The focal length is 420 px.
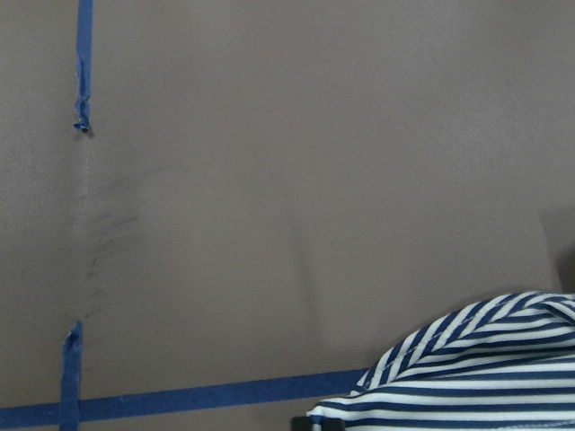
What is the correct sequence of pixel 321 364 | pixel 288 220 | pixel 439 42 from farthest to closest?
pixel 439 42 → pixel 288 220 → pixel 321 364

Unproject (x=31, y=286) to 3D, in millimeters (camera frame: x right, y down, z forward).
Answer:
(-136, 37, 222)

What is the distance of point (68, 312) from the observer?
0.217m

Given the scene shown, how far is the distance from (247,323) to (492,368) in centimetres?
11.3

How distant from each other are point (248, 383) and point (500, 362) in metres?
0.115

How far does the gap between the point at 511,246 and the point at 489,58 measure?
0.109 metres

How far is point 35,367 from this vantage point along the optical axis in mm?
210

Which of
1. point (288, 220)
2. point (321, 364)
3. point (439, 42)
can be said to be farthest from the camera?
point (439, 42)

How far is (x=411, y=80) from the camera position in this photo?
237 mm

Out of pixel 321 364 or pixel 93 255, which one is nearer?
pixel 321 364

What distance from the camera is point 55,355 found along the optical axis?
21.1 cm

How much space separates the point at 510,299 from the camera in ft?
0.643

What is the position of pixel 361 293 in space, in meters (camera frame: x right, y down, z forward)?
(0.036, 0.037, 0.207)

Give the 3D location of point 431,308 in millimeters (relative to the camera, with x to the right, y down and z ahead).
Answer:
(69, 44, 202)

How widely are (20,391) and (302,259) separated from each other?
0.156 metres

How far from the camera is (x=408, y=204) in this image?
0.217 meters

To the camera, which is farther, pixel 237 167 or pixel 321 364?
pixel 237 167

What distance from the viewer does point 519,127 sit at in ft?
0.737

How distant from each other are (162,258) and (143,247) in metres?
0.012

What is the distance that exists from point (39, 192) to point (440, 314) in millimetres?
226

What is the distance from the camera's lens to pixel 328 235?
216 millimetres

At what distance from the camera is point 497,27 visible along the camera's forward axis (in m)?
0.243
